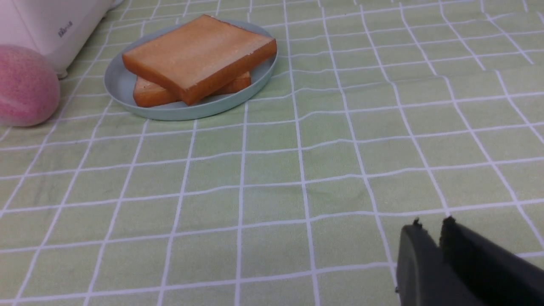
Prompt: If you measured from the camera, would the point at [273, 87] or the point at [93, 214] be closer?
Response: the point at [93, 214]

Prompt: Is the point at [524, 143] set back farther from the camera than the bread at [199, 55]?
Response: no

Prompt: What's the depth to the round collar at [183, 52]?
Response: not in view

